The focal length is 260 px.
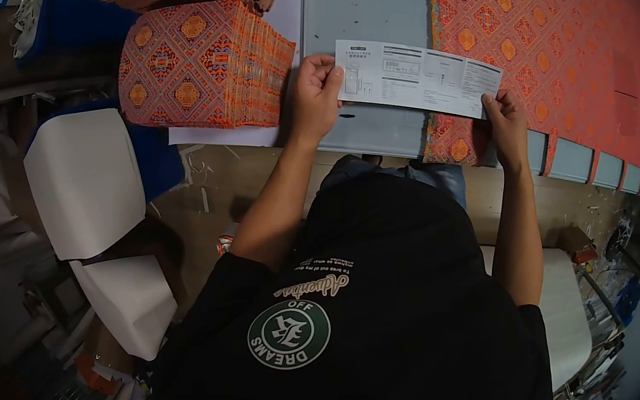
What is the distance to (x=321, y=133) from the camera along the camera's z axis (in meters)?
0.393

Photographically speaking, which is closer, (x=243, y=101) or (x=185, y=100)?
(x=185, y=100)

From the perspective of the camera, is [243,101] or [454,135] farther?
[454,135]

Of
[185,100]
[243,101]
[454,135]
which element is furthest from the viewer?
[454,135]

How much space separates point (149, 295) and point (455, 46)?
5.750ft

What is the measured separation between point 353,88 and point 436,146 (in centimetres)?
17.7

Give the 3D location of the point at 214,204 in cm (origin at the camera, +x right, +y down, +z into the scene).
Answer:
(-70.1, 3.3, 163.3)

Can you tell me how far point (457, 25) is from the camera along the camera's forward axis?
334 mm

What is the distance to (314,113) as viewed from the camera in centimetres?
37.1

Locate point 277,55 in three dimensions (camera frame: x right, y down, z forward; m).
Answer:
(-0.065, -0.234, 0.372)

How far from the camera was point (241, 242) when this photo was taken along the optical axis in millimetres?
380

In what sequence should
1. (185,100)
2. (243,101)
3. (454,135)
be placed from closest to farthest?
(185,100) → (243,101) → (454,135)

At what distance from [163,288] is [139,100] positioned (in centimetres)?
144.5

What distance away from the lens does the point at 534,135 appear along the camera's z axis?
392mm

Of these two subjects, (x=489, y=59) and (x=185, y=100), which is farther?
(x=489, y=59)

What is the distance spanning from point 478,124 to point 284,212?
0.368m

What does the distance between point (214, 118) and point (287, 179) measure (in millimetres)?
146

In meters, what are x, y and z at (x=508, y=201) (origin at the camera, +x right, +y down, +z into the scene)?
(0.313, 0.008, 0.351)

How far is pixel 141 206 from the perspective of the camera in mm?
1066

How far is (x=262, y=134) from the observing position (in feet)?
1.592

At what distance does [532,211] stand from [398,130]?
27.8 centimetres

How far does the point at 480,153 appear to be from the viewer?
1.332 ft

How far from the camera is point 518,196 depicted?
12.95 inches
